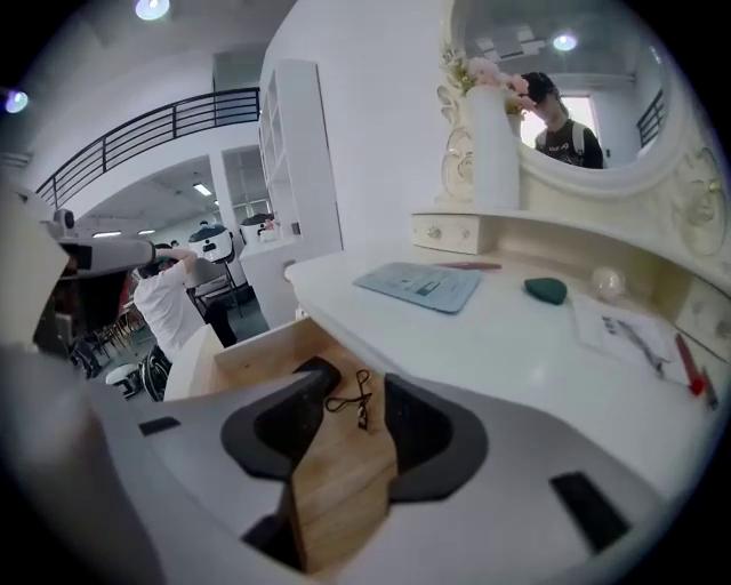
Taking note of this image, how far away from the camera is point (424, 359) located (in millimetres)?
115

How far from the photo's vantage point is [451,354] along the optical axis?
113mm

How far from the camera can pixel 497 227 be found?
0.30 metres

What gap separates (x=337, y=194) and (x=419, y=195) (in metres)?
0.59

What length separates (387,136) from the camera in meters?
0.47

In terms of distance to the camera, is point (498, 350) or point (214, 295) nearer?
point (498, 350)

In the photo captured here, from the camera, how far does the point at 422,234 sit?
1.237ft

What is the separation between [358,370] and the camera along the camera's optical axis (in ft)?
0.88

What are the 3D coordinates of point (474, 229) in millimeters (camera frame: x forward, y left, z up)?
(278, -220, 120)

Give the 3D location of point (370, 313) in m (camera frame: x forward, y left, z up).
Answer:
(0.177, -0.013, -0.022)

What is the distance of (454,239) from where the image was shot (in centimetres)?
31.6

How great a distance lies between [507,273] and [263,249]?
103.7 cm

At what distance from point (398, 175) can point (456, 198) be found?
0.25 metres

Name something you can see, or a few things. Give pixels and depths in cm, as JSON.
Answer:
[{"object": "thin black clip", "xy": [348, 401], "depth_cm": 22.1}]

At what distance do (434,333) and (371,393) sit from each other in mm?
152

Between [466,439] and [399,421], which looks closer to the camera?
[466,439]

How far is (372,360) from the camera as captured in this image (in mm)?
130

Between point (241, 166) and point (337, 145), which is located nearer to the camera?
point (337, 145)
